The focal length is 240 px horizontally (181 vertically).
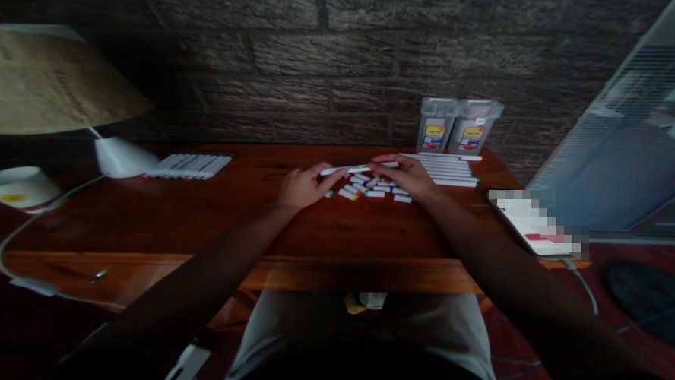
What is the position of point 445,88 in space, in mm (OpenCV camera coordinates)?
(239, -302, 476)

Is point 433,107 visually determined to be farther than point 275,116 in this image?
No

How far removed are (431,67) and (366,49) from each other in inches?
5.67

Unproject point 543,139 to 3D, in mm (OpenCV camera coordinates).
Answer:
(539, -176, 554)

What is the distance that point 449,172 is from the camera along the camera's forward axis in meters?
0.483

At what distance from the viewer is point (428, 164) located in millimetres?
521

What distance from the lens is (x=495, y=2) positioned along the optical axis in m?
0.335

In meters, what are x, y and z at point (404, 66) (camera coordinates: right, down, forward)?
(0.138, -0.346, 0.453)

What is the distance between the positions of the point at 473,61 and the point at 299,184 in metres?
0.475

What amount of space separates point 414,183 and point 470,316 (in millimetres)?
326

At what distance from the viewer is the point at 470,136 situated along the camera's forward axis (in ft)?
1.624

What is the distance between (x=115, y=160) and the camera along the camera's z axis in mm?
539

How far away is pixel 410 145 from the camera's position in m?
0.617

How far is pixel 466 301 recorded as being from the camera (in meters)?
0.455

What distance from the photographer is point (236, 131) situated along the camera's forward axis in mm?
662

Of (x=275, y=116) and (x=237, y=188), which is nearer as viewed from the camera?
(x=237, y=188)

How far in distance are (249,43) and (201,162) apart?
1.133 feet

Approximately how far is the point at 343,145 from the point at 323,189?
281 millimetres

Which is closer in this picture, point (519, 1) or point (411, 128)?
point (519, 1)

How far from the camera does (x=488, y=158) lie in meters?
0.532

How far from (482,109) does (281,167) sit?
1.511 feet
